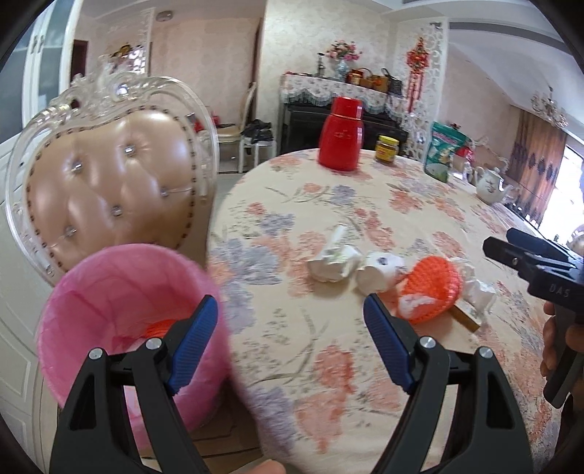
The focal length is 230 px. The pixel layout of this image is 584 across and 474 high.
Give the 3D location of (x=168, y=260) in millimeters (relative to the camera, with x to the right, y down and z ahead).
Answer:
(-152, 26, 251)

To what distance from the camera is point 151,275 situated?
275 mm

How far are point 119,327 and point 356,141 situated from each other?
75.6 cm

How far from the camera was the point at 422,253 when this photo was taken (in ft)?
1.219

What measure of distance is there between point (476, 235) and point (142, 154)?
0.837 m

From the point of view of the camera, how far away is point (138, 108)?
1.145 feet

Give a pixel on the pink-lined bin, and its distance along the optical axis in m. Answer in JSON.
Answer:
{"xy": [120, 303], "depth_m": 0.274}

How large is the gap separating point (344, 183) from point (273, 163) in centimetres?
22.4

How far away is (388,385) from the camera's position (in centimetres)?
18.2

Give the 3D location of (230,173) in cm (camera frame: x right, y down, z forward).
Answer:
(-74.2, -83.1, 264.4)

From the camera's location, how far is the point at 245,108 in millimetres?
2346

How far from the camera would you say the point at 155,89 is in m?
0.352

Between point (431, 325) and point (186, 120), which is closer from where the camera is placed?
point (431, 325)

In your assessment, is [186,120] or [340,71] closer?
[186,120]

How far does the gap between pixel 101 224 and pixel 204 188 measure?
0.270 metres

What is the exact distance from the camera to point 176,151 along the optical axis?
1.402 feet

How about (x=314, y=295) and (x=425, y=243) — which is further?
(x=425, y=243)

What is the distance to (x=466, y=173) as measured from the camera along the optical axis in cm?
250.7
